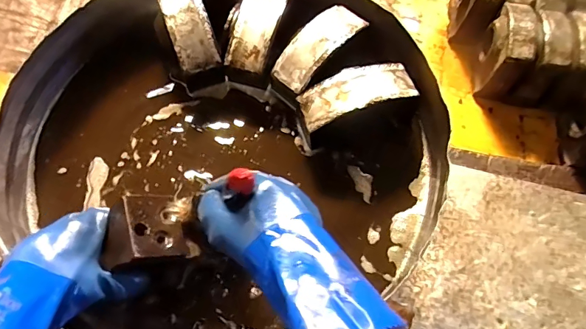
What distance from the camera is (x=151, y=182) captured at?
1.946 ft

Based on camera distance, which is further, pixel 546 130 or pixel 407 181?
pixel 546 130

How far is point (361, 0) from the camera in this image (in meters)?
0.654

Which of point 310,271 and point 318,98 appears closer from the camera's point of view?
point 310,271

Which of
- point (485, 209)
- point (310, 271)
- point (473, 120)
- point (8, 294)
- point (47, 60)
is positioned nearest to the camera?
point (310, 271)

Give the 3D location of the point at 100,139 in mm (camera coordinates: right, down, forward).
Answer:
(-283, -38, 620)

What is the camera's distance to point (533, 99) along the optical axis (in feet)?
3.328

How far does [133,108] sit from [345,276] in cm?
46.3

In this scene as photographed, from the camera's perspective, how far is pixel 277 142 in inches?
24.67

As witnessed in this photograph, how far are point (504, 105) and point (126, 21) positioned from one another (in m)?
0.912

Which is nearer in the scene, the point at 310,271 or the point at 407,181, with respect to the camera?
the point at 310,271

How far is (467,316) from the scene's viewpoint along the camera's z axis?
821 millimetres

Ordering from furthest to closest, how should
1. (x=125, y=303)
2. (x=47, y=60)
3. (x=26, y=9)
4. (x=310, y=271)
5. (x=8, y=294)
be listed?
(x=26, y=9), (x=47, y=60), (x=125, y=303), (x=8, y=294), (x=310, y=271)

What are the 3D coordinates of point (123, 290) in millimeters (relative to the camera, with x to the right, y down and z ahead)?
(-189, 140, 468)

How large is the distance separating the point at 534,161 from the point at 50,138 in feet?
3.212

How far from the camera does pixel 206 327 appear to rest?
0.526 meters

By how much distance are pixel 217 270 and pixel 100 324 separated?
15.6cm

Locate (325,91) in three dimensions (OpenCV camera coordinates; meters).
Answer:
(0.044, -0.101, 0.580)

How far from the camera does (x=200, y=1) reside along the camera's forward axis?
63.6cm

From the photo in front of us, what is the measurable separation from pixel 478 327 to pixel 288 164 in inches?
20.52

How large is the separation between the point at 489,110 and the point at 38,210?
100.7cm

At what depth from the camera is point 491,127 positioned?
3.372 feet

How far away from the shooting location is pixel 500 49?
0.957 metres
